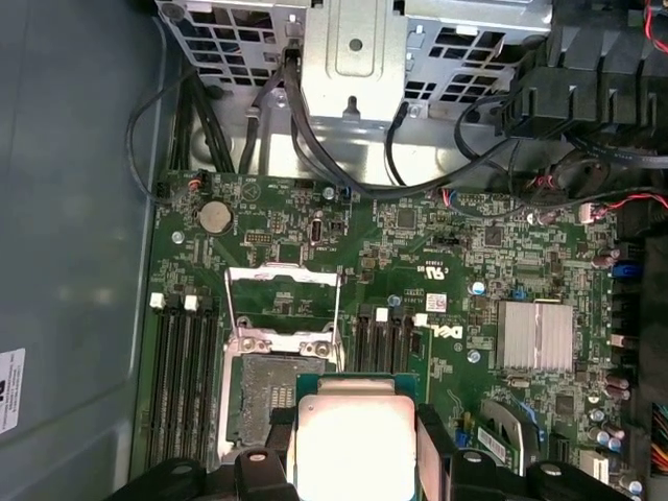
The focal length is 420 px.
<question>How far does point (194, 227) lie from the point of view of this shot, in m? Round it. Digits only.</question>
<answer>0.27</answer>
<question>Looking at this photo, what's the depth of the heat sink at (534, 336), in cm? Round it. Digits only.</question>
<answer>26</answer>
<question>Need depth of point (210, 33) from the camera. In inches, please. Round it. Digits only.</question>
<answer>9</answer>
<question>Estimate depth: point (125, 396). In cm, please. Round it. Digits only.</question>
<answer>25</answer>
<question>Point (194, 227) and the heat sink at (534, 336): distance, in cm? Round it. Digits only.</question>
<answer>23</answer>
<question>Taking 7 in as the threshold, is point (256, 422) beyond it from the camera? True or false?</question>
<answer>true</answer>
